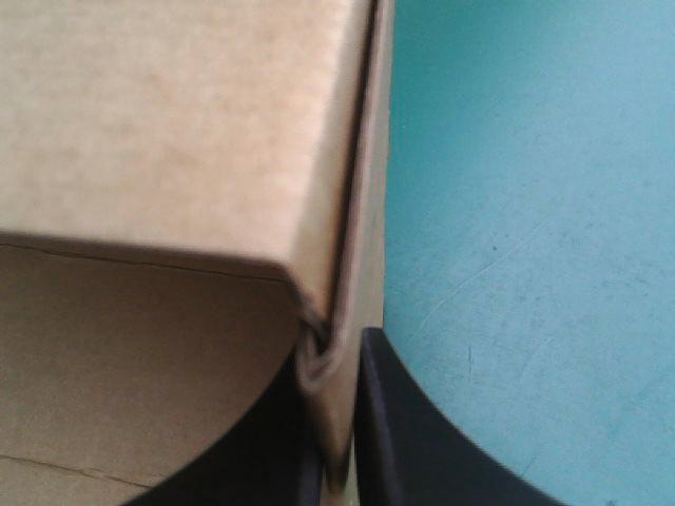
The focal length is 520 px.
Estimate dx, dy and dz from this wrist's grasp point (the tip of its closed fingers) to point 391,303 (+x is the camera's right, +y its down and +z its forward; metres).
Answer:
(0.026, 0.005, 0.135)

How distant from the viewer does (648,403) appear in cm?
22.3

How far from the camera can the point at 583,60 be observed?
0.303 meters

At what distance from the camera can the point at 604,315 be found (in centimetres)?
24.1

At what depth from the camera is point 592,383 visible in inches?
9.04

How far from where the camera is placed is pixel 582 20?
316mm

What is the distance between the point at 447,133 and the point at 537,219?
7.0 centimetres

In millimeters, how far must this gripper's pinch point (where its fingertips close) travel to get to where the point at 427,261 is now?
149

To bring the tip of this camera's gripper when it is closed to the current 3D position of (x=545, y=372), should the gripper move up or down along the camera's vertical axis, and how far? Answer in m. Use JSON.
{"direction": "down", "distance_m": 0.032}

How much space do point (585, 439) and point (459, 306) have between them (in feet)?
0.246

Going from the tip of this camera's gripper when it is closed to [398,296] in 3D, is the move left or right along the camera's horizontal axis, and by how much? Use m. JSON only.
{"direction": "right", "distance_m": 0.029}

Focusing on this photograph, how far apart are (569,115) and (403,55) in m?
0.103

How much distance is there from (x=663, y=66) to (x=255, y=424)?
12.37 inches

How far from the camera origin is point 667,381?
0.226 m

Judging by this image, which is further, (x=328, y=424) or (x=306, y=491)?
(x=328, y=424)

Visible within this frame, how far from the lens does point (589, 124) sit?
285mm

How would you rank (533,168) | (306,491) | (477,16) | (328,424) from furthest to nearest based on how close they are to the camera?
(477,16), (533,168), (328,424), (306,491)

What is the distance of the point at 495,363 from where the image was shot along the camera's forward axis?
0.238 metres

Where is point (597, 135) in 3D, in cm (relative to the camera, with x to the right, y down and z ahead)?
(14.0, -5.0, 28.1)

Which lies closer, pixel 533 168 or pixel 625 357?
pixel 625 357

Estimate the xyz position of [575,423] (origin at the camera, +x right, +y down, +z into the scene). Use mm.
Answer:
(102, 83, 224)

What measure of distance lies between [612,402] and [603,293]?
4.9 centimetres

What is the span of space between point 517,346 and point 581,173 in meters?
0.100

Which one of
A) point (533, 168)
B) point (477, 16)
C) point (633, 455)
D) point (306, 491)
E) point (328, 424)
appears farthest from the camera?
point (477, 16)

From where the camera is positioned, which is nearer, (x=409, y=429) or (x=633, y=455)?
(x=409, y=429)

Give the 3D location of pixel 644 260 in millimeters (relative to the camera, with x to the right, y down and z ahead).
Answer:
(146, 15, 249)

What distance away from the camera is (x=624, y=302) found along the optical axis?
0.796ft
